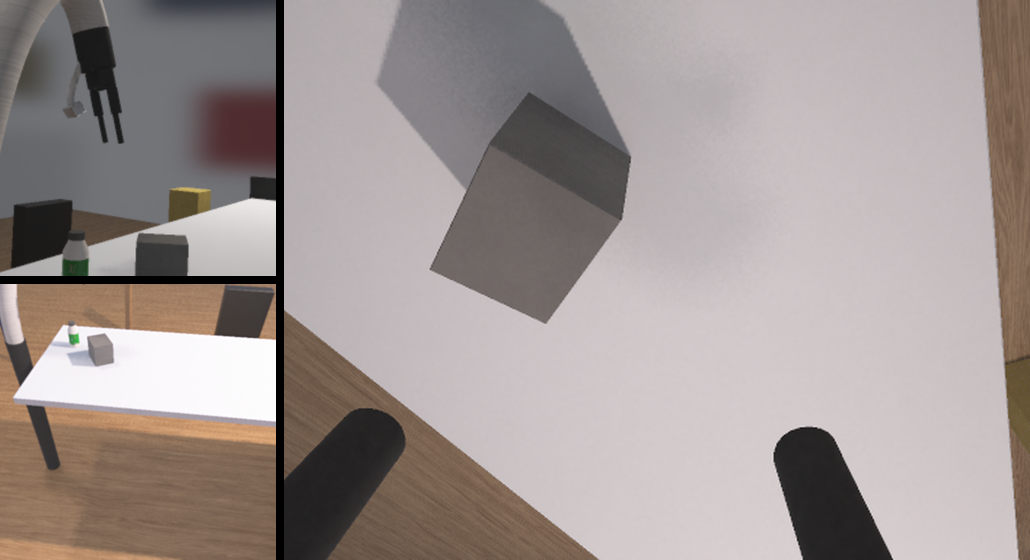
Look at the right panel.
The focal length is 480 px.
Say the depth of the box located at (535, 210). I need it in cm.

I'd say 26.9 cm.

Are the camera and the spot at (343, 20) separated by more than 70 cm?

no

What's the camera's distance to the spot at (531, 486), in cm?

Estimated at 61.9 cm.

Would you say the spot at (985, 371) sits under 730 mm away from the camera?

yes

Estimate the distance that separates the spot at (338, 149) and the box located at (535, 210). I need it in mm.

Straight line: 186 mm.

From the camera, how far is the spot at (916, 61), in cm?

It's about 30.2 cm away.

